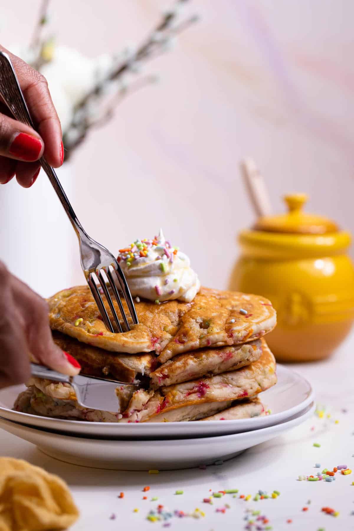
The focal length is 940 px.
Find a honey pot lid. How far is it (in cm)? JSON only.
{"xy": [296, 220], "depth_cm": 86.2}
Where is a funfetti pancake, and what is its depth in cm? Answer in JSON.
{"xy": [173, 416], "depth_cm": 56.7}
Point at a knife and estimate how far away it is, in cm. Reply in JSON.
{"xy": [87, 388], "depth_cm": 52.7}
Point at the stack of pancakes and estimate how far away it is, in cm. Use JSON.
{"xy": [163, 358], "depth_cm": 56.8}
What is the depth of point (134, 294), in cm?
60.8
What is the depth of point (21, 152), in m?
0.554
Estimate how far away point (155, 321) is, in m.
0.587
